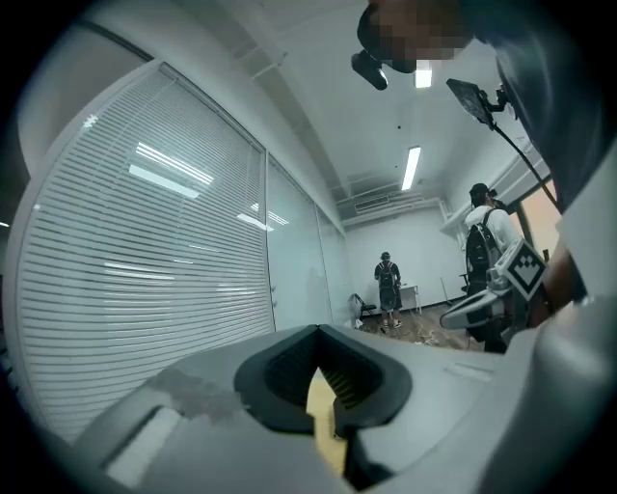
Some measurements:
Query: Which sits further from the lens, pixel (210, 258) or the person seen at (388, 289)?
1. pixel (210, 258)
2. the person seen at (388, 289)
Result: 2.
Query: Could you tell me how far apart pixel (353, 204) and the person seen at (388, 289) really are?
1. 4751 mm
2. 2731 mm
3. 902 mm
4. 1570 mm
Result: 2.
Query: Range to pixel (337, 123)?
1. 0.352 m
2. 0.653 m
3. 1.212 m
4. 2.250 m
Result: 4.
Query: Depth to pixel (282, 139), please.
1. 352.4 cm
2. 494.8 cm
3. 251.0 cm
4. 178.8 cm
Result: 4.
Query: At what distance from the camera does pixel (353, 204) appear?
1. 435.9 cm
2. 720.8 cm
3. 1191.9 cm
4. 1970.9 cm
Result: 1.
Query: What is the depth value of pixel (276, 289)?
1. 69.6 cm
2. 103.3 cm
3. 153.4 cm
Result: 2.
